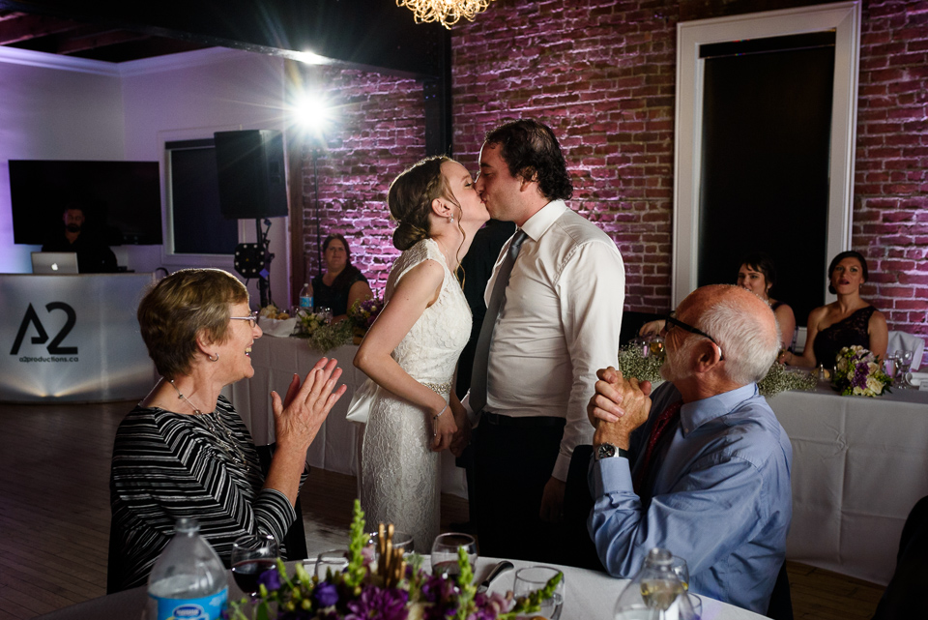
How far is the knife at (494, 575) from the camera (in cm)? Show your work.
Opposite edges: (478, 591), (512, 562)
Actual size across the line of sight ≈ 8.2 cm
Apparent size = √((512 - 478)² + (591 - 562)²) = 45 px
Focal length ≈ 780 px
Depth = focal length · actual size / apparent size = 780 · 8.2 / 45 = 142.1 cm
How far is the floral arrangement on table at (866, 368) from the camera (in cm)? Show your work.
Opposite edges: (832, 379), (893, 379)
Actual size across the line of sight ≈ 26.2 cm
Apparent size = 893 - 832 = 61 px
Depth = focal length · actual size / apparent size = 780 · 26.2 / 61 = 335.0 cm
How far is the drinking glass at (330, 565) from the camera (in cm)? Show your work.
Opposite edges: (314, 570), (348, 555)
Actual size across the line of sight ≈ 6.0 cm
Apparent size = √((348 - 314)² + (570 - 555)²) = 37 px
Depth = focal length · actual size / apparent size = 780 · 6.0 / 37 = 126.5 cm
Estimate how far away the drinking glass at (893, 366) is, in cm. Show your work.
Opposite edges: (893, 351), (893, 380)
Actual size across the line of sight ≈ 12.7 cm
Apparent size = 380 - 351 = 29 px
Depth = focal length · actual size / apparent size = 780 · 12.7 / 29 = 341.6 cm
